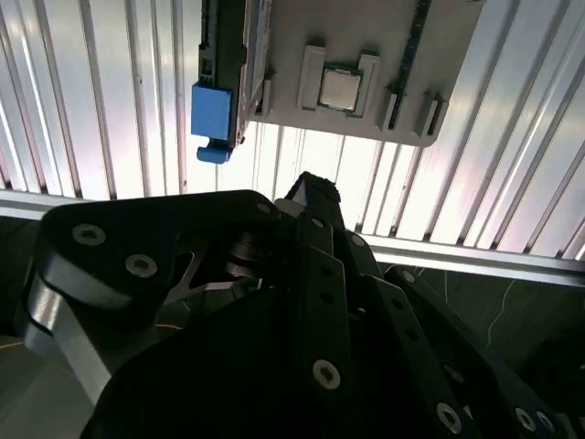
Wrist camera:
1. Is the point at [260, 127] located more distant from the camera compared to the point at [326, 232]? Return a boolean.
true
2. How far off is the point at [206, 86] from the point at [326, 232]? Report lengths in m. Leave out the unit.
0.111
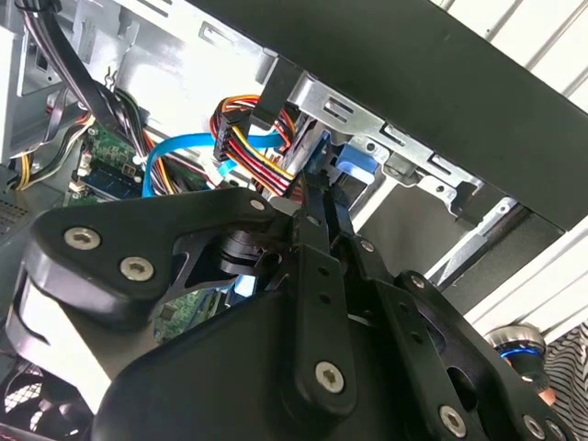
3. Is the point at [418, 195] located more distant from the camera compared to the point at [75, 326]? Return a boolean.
true
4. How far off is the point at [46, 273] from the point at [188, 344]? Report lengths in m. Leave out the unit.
0.029
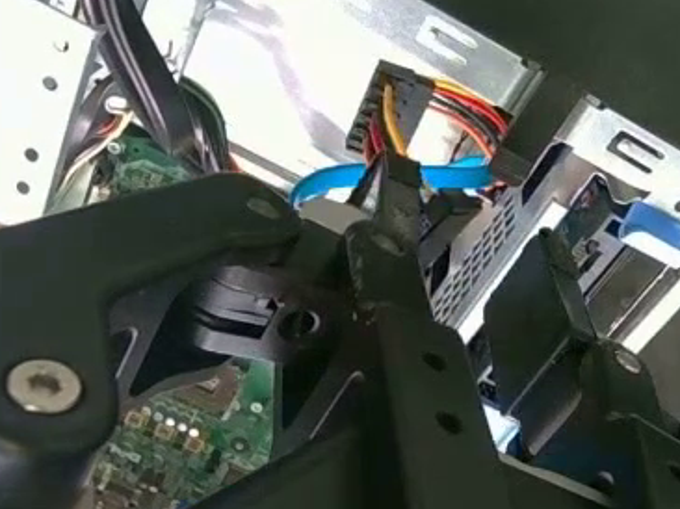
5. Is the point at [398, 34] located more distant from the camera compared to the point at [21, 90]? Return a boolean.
false
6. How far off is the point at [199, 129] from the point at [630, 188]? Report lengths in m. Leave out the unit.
0.155
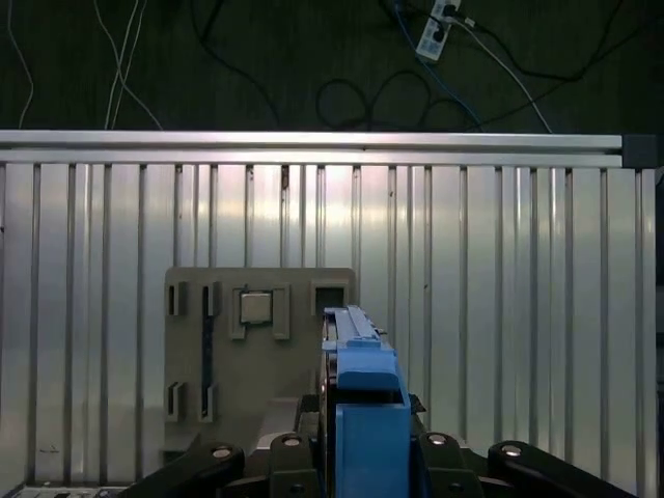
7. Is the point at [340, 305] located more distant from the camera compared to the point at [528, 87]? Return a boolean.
false
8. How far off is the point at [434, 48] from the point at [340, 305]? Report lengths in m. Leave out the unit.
1.164
